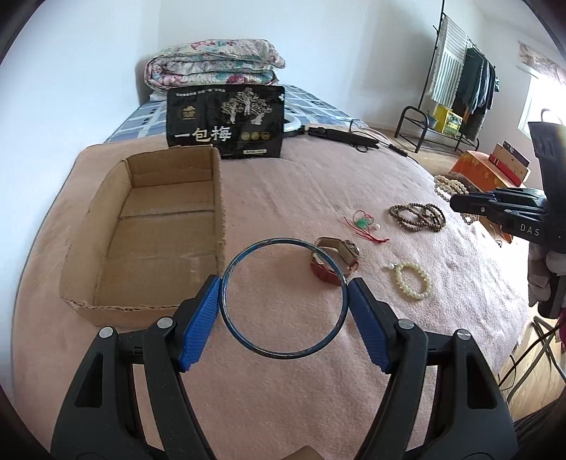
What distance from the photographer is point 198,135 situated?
1.227 ft

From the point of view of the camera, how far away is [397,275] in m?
0.257

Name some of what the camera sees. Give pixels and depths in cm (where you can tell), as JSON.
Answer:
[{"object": "open cardboard box", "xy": [141, 226], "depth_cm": 25.6}, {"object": "small red-corded charm", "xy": [364, 222], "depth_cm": 32.2}, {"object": "clothes rack", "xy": [459, 78]}, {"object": "thin blue bangle", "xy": [283, 298]}, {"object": "watch", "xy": [336, 260]}, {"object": "black printed bag", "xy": [226, 122], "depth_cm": 38.3}]

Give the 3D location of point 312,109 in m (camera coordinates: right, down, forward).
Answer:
(0.133, -0.525, 0.905)

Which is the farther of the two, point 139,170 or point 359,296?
point 139,170

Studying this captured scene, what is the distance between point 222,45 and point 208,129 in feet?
2.705

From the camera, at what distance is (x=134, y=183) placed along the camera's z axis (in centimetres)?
30.8

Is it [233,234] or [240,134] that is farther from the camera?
[240,134]

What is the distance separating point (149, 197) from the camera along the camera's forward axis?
0.979ft

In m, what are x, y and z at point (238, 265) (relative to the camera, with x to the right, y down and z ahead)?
(-0.051, 0.049, 0.243)

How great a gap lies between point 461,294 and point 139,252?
0.456 metres

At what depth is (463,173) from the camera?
1.291 m

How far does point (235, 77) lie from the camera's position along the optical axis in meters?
0.943

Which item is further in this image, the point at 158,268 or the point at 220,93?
the point at 220,93

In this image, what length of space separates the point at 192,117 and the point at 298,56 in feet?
4.832

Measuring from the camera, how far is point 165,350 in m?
0.057

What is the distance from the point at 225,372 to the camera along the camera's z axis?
0.517ft

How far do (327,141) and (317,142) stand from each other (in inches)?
1.23
